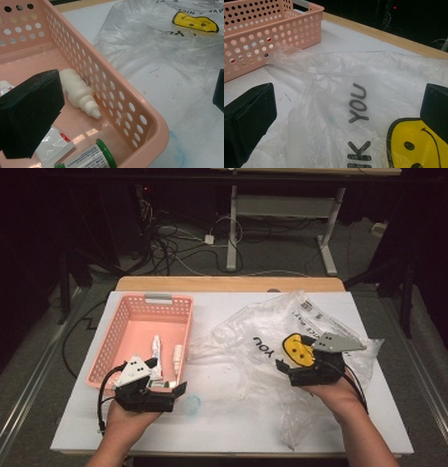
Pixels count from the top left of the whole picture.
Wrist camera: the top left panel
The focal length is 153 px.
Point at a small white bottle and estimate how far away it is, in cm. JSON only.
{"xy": [79, 92], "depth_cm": 18.3}
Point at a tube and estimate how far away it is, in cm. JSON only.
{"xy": [52, 143], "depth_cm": 16.1}
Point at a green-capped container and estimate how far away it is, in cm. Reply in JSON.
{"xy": [90, 155], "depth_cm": 13.2}
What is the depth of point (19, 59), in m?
0.251
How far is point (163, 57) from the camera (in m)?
0.292
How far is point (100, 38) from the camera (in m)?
0.317
